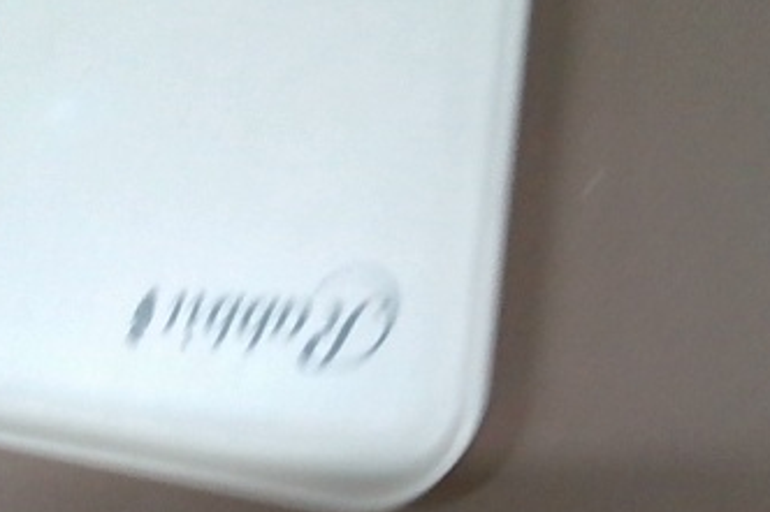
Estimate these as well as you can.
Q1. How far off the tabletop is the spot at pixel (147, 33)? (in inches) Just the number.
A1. 0.0

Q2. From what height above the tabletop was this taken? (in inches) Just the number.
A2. 9.0

